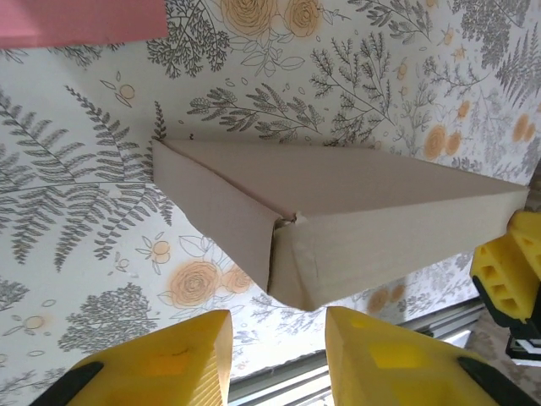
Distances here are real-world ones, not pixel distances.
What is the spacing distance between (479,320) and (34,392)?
76.5 cm

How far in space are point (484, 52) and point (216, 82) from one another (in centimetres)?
31.8

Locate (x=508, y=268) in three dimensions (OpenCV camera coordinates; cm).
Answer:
(15.5, 4.3, 21.5)

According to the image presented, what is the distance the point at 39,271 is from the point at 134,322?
0.073 meters

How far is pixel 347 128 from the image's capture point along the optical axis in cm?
27.8

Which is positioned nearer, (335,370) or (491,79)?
(335,370)

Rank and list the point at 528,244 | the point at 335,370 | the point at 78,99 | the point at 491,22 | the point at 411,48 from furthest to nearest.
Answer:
the point at 491,22 → the point at 411,48 → the point at 528,244 → the point at 78,99 → the point at 335,370

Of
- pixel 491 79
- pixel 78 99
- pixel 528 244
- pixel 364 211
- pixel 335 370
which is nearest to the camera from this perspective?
pixel 335 370

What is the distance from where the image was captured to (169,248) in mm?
224

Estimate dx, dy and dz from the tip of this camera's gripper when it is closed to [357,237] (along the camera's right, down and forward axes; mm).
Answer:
(25, -23, 13)

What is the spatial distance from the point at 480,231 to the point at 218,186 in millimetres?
141

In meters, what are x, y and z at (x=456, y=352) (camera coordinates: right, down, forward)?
(0.037, 0.030, 0.065)

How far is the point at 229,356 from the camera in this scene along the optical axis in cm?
9.0

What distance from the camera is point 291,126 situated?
0.245 metres

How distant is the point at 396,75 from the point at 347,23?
7.5cm

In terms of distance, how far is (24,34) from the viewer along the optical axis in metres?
0.141

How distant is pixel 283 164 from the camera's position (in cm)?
16.5

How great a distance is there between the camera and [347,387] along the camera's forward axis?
6.8cm

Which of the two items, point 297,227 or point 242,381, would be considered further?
point 242,381

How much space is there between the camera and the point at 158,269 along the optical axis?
8.85 inches

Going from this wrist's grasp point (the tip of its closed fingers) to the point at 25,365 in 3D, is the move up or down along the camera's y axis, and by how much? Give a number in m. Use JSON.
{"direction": "down", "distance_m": 0.064}

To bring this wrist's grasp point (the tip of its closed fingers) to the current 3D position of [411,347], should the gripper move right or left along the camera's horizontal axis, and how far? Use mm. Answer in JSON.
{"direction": "right", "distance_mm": 28}

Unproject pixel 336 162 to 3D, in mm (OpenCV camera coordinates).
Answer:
(37, -24, 193)

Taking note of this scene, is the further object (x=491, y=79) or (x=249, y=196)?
(x=491, y=79)

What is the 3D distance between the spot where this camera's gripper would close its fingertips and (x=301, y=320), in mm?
261

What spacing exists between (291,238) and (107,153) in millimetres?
138

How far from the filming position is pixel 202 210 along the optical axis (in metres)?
0.140
